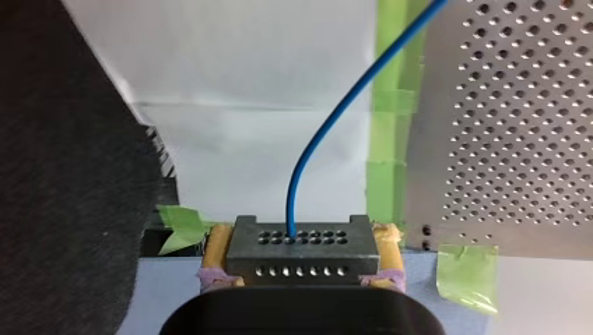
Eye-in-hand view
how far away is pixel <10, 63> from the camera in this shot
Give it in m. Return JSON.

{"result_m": 0.38}

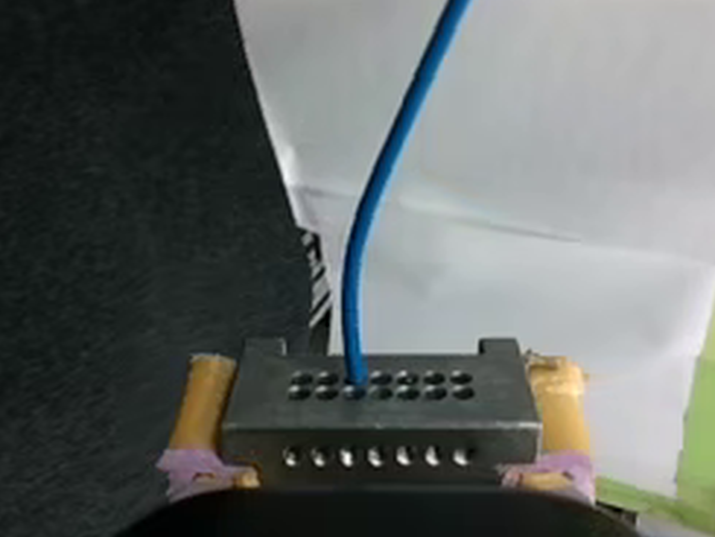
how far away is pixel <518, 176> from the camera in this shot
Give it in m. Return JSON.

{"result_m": 0.51}

